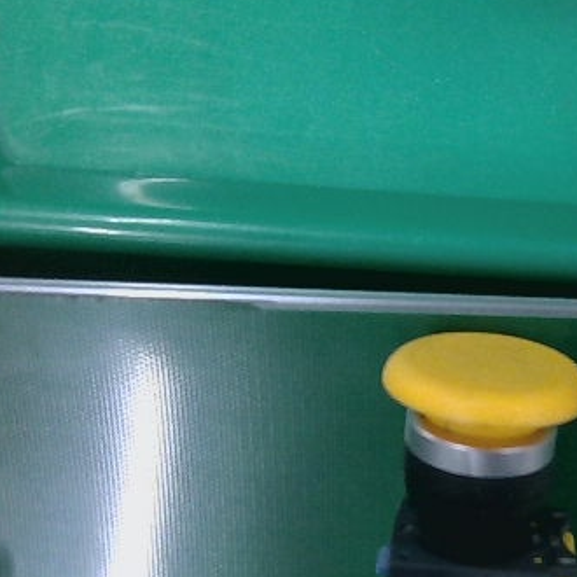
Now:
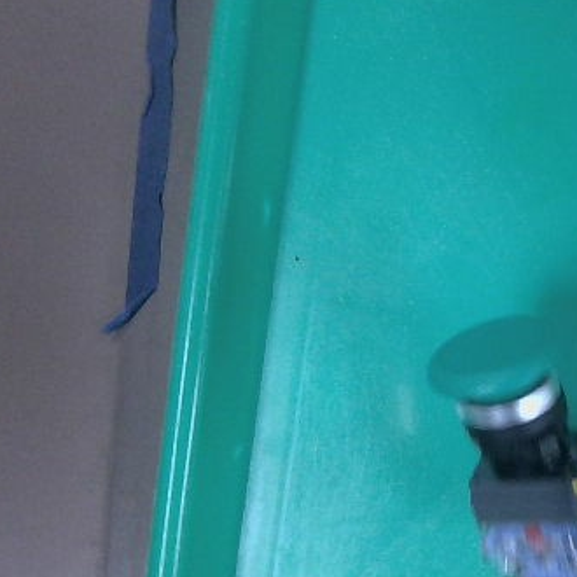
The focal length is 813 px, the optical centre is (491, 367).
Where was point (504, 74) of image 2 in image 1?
out of view
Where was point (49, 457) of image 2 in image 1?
out of view
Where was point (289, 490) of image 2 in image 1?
out of view
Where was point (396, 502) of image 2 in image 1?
out of view
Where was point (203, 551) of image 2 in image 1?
out of view
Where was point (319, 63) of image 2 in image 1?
out of view
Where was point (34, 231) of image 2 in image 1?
out of view
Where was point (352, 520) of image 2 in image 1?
out of view
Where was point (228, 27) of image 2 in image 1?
out of view
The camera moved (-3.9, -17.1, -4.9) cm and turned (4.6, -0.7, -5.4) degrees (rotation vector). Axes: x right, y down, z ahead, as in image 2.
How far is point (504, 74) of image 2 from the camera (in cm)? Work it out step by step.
Match in image 1: out of view, so can't triangulate
Depth ~ 25.9 cm
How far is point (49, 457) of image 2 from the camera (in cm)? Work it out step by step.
Match in image 1: out of view, so can't triangulate
Depth ~ 27.5 cm
